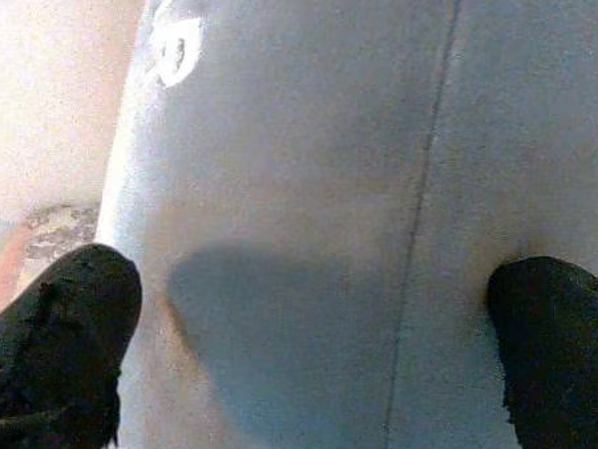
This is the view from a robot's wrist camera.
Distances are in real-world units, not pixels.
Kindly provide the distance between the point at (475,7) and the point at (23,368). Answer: The distance is about 8.3 cm.
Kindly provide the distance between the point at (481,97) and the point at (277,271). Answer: The distance is about 4.5 cm.
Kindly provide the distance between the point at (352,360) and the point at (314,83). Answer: The distance is about 4.8 cm.
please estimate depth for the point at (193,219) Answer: The point at (193,219) sits about 10.6 cm away.
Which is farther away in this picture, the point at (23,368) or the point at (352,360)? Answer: It's the point at (352,360).
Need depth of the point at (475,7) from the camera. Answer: Approximately 8.7 cm.
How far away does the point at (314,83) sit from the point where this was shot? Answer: Looks like 9.4 cm.
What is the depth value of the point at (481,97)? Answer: Around 9.0 cm.
